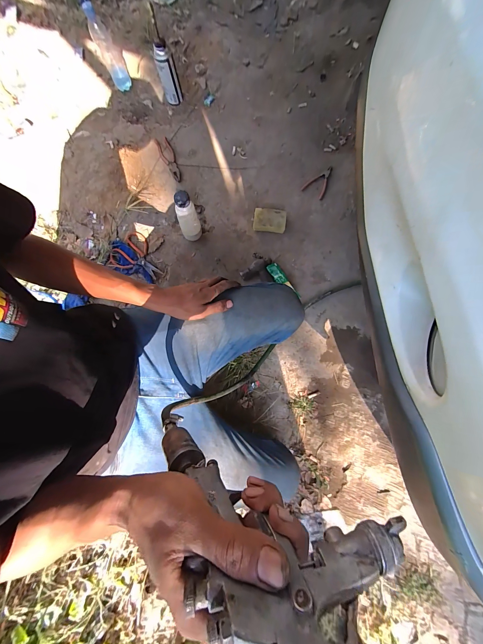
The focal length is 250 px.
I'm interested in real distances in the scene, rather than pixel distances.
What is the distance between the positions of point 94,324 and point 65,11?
1753mm

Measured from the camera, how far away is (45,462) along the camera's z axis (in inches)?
11.29

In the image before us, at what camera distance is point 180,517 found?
165 mm

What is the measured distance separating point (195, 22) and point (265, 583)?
1.820 metres

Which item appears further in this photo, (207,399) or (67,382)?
(207,399)

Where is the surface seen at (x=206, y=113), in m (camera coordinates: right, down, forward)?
(-0.141, -0.830, 0.996)

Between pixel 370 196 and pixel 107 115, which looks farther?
pixel 107 115

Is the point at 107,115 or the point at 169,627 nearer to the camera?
the point at 169,627

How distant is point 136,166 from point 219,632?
3.809ft

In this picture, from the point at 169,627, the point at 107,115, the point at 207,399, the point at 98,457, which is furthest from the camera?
the point at 107,115

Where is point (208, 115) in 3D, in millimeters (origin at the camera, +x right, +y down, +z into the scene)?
(-132, -828, 999)

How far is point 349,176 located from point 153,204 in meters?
0.705

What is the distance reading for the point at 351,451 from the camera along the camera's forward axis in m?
0.689

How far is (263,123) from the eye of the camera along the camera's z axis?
98.1cm

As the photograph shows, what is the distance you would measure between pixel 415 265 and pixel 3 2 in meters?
2.296

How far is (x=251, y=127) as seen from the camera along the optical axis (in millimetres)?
960

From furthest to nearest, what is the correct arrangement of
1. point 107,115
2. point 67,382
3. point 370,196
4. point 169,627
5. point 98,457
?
point 107,115
point 169,627
point 98,457
point 67,382
point 370,196

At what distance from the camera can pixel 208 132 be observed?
37.06 inches

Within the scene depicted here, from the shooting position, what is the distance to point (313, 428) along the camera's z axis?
2.324ft

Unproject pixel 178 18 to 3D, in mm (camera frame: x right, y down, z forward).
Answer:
(-292, -1417, 1163)

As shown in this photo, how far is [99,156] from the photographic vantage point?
0.952 m

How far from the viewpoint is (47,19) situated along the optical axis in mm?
1203

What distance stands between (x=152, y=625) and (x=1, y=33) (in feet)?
7.960
